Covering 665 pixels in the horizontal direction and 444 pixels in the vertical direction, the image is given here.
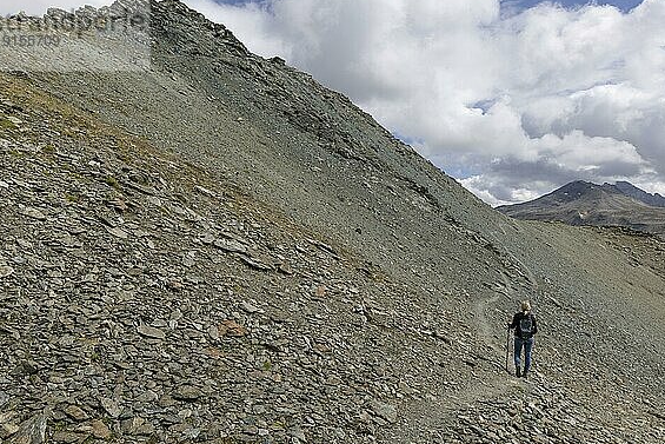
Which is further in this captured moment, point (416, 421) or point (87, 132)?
point (87, 132)

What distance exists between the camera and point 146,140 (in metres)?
20.7

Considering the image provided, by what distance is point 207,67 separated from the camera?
33141mm

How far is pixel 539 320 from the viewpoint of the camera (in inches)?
893

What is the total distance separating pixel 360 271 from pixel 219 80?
1990 cm

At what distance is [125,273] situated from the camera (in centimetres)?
1190

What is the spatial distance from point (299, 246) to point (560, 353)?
11.4m

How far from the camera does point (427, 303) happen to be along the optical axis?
1864 cm

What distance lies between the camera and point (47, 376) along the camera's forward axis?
903cm

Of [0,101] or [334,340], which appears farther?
[0,101]

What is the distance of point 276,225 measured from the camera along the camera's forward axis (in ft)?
59.6

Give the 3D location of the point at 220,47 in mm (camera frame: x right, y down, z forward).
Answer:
(-7928, -12346, 35575)

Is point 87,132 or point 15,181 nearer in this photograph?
point 15,181

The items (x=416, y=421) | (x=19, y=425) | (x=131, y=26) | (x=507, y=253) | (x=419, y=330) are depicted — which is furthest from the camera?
(x=131, y=26)

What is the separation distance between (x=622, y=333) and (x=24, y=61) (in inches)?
1245

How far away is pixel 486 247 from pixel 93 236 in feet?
68.2

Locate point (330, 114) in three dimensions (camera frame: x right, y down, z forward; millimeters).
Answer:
(-165, -7273, 34194)

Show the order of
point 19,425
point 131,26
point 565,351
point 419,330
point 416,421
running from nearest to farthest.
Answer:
point 19,425 < point 416,421 < point 419,330 < point 565,351 < point 131,26

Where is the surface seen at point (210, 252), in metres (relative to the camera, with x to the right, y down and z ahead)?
(-3.46, 0.86, 14.19)

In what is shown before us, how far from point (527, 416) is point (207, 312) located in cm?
847

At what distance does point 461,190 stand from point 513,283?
13550 millimetres

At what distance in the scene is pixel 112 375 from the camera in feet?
31.2

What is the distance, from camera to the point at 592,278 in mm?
33584
